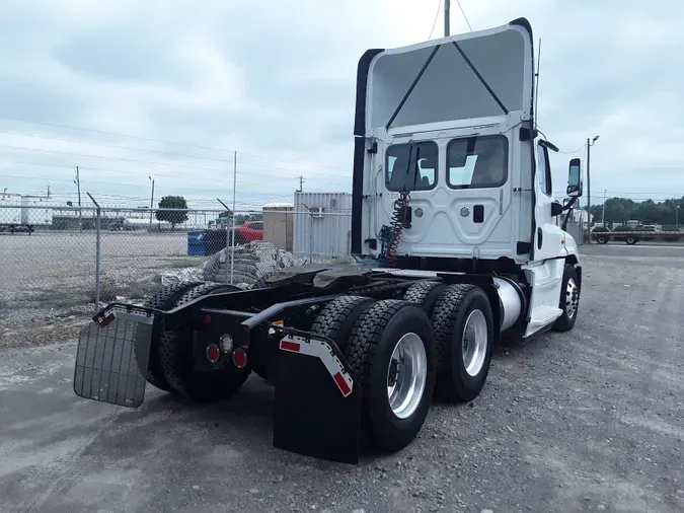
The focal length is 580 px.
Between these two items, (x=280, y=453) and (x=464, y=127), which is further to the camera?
(x=464, y=127)

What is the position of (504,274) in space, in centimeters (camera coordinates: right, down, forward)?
(199, 22, 709)

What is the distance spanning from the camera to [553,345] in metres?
7.91

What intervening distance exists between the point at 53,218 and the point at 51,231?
0.21 metres

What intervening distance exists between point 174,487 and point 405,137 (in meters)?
5.14

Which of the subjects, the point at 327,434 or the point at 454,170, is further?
the point at 454,170

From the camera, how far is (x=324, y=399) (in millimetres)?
3609

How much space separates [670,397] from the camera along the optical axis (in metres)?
5.62

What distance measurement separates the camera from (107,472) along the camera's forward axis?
377 centimetres

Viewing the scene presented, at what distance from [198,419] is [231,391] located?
55 centimetres

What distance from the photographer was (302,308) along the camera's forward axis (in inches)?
178

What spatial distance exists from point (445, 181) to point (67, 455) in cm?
503

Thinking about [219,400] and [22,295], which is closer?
[219,400]

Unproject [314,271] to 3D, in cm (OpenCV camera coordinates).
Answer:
(-25, 13, 523)

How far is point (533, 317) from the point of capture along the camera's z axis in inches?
280

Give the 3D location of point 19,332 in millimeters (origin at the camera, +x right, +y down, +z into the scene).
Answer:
(-4293, 1006, 7684)

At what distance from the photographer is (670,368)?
6738mm

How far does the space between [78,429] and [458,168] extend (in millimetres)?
4966

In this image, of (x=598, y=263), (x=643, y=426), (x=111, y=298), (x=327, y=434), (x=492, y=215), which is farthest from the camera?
(x=598, y=263)

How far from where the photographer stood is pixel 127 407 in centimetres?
458

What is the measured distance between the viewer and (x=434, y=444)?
4.34 m

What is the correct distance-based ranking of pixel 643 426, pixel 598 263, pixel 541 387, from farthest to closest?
pixel 598 263 > pixel 541 387 > pixel 643 426

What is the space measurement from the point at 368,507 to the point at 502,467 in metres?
1.10
